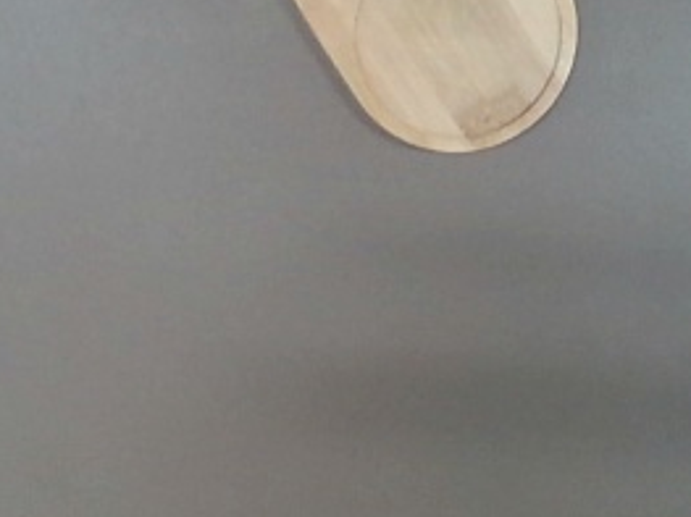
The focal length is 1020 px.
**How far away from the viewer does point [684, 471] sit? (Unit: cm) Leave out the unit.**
66

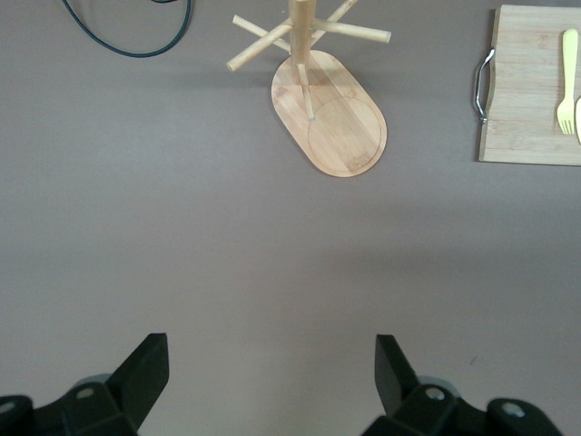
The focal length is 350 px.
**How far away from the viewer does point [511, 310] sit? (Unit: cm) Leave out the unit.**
63

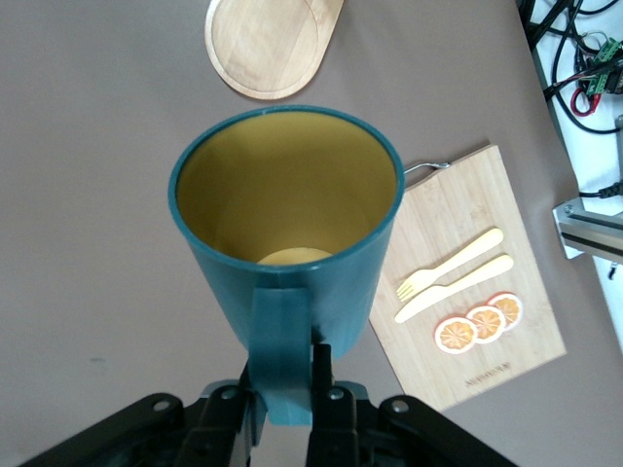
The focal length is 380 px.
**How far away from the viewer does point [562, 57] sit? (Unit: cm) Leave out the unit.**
48

